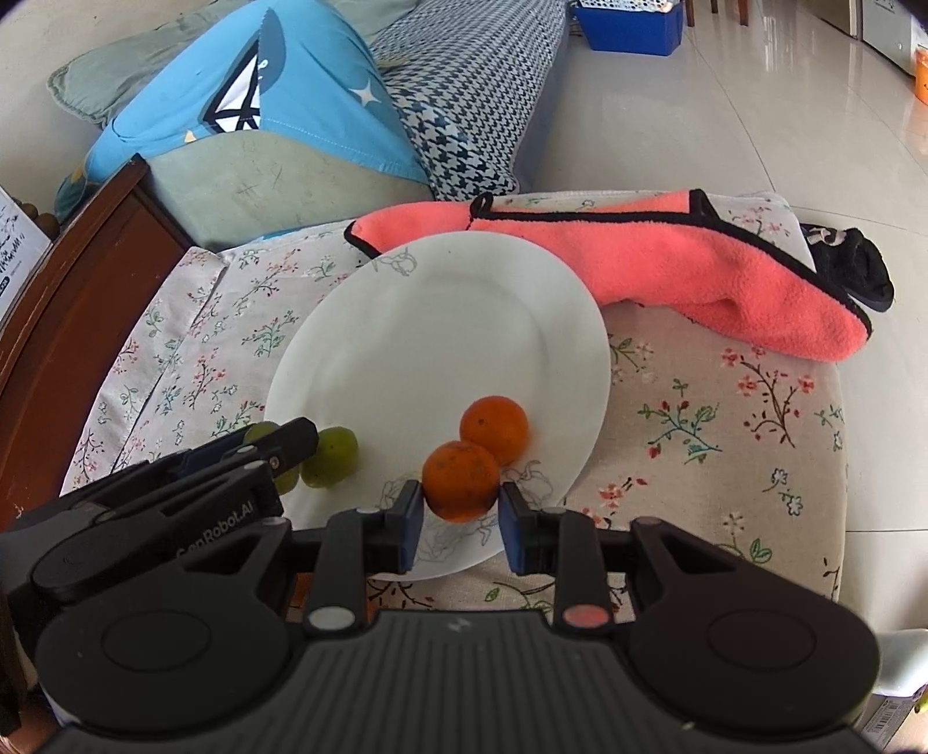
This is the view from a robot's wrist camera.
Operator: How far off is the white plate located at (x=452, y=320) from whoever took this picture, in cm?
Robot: 24.3 cm
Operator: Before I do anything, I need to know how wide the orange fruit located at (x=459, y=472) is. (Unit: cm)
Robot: 2.5 cm
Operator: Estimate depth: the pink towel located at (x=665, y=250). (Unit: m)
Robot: 0.182 m
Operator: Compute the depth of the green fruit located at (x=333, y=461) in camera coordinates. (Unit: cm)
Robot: 20.7 cm
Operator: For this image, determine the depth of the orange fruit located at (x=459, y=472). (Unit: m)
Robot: 0.136 m
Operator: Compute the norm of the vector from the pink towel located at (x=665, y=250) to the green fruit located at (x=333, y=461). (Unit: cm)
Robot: 19.3 cm
